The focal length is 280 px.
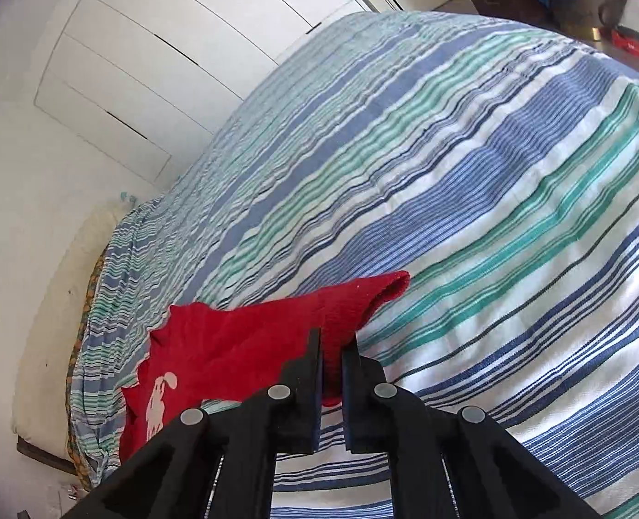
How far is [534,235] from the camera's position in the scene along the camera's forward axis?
0.141m

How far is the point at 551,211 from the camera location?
135 millimetres

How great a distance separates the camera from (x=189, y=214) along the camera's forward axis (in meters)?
0.857

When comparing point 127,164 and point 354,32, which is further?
point 127,164

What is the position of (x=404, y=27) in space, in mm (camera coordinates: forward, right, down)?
(447, 184, -517)

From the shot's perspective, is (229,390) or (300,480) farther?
(229,390)

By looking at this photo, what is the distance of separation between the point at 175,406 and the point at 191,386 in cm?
7.2

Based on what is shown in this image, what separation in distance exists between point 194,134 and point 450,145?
91.49 inches

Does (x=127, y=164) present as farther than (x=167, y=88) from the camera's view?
Yes

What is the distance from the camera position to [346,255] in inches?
9.98

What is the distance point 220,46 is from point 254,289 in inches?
81.47

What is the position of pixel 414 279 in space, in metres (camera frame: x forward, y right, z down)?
(0.194, 0.068, 0.014)

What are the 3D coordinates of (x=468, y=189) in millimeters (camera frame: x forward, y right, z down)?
(193, 115, -55)

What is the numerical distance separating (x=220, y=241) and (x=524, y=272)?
475 mm

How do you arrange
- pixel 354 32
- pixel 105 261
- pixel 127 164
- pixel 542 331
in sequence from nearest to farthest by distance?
pixel 542 331, pixel 354 32, pixel 105 261, pixel 127 164

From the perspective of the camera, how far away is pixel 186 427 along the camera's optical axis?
0.192 feet

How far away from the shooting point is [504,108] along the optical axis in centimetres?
19.0

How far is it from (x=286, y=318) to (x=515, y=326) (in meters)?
0.184

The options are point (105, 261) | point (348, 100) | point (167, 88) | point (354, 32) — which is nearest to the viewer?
point (348, 100)

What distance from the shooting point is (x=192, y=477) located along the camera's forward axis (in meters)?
0.046

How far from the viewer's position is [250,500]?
40mm

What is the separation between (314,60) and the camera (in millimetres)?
767

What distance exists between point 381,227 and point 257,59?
2.076 metres
